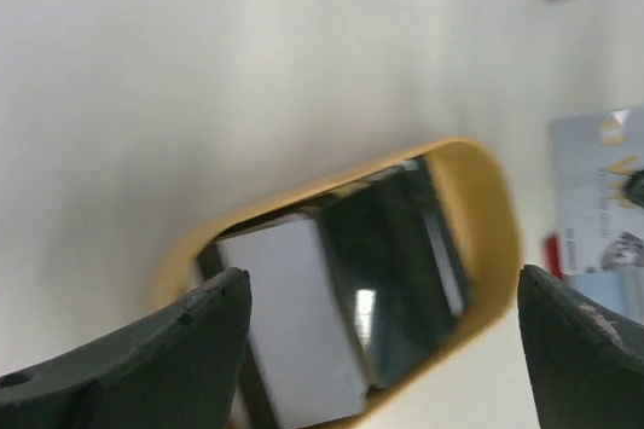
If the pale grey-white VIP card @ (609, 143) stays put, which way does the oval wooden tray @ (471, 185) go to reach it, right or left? Right.
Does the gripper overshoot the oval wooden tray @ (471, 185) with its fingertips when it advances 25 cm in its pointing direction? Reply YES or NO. YES.
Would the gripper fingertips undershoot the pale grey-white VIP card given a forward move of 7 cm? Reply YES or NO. YES.
